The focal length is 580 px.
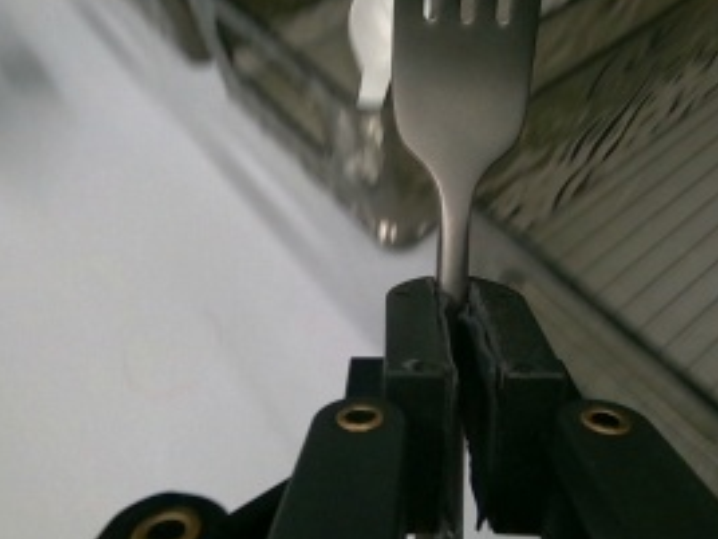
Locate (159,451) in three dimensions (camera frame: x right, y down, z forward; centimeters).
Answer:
(-7.0, 6.4, 20.8)

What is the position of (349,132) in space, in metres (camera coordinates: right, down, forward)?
(-0.003, -0.048, 0.205)

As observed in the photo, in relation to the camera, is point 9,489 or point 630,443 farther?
point 9,489

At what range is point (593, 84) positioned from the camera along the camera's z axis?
7.64 inches

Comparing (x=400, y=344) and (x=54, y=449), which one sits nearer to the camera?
(x=400, y=344)

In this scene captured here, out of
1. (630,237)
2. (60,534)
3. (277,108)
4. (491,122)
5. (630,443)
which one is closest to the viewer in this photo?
(630,443)

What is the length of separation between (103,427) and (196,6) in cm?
18.2

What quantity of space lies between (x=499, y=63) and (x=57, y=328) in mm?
223

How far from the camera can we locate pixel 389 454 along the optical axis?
0.203ft

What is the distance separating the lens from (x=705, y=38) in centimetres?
22.8

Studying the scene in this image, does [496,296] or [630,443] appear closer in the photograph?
[630,443]

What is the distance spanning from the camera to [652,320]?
0.688 ft

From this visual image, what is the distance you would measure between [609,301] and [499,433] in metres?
0.16

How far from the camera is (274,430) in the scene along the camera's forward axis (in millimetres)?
205

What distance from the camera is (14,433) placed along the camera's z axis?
0.22m

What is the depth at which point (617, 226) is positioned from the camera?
23.4 cm

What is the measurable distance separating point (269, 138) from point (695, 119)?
7.93 inches

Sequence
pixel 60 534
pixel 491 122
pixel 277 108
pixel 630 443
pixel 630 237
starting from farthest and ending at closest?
pixel 277 108, pixel 630 237, pixel 60 534, pixel 491 122, pixel 630 443

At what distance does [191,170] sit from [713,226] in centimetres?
23.4

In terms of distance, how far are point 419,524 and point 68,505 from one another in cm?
17.5

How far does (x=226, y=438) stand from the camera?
8.14 inches

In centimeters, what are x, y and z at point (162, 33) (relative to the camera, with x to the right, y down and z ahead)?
(-11.6, -14.0, 35.4)

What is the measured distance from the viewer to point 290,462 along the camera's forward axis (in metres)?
0.20
